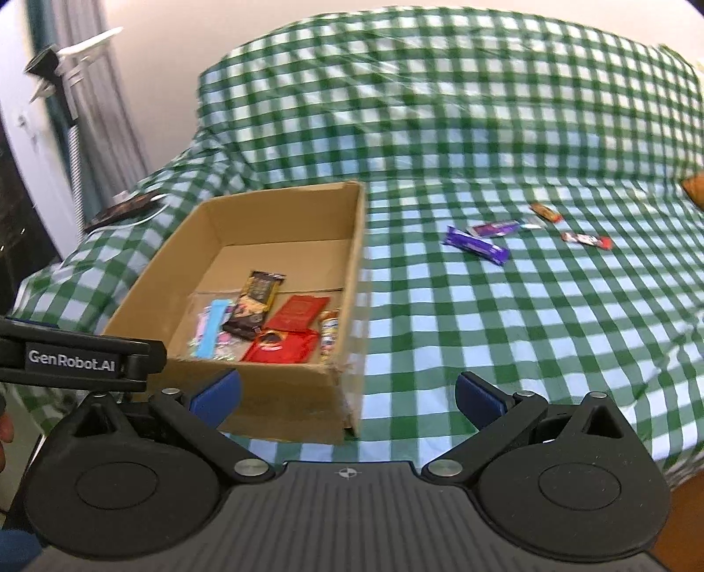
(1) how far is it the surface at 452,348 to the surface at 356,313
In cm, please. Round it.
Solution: 14 centimetres
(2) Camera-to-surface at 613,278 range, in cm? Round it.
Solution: 41 centimetres
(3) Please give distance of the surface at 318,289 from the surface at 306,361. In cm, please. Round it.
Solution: 13 centimetres
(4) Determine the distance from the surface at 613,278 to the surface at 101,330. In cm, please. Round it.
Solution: 76 centimetres
